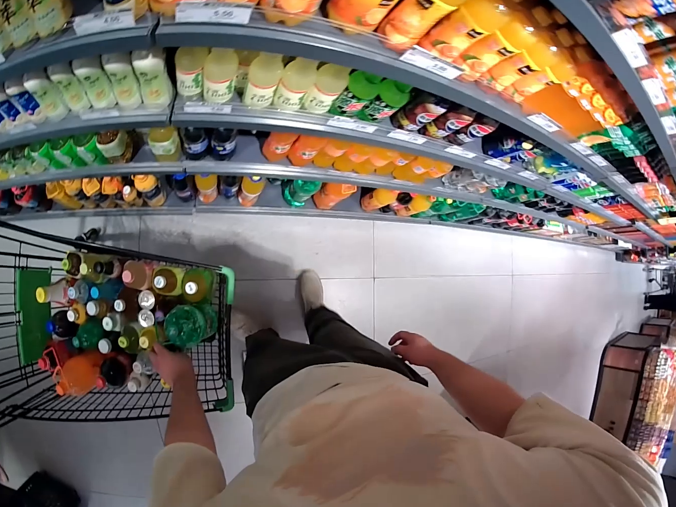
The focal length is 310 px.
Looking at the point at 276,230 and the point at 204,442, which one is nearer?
the point at 204,442

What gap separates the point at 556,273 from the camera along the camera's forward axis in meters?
2.19

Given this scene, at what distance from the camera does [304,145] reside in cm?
85.2

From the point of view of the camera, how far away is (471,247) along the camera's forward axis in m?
1.86

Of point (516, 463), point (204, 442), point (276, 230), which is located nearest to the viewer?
point (516, 463)

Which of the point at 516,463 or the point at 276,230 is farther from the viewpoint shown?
the point at 276,230

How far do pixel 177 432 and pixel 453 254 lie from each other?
1726mm

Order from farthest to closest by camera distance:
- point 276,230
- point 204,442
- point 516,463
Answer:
point 276,230 → point 204,442 → point 516,463

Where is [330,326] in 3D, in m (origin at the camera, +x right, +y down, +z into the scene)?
(-0.028, 0.252, 1.051)

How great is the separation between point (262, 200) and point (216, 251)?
0.32m

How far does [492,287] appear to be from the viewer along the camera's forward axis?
192.4 centimetres

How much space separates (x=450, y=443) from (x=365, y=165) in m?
0.89

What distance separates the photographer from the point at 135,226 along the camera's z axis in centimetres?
116.5

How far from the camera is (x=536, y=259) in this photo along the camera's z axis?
2.09 m

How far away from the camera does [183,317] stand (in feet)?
2.14

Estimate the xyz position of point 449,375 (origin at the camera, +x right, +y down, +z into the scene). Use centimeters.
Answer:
(22.1, 24.4, 55.7)

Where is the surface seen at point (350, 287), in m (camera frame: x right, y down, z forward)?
(0.071, 0.195, 1.795)

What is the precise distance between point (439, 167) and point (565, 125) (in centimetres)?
45.3

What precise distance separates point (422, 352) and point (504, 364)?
1732 mm

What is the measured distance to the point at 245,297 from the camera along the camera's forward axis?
55.82 inches

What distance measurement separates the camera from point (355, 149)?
2.812 ft

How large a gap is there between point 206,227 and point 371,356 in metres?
0.99
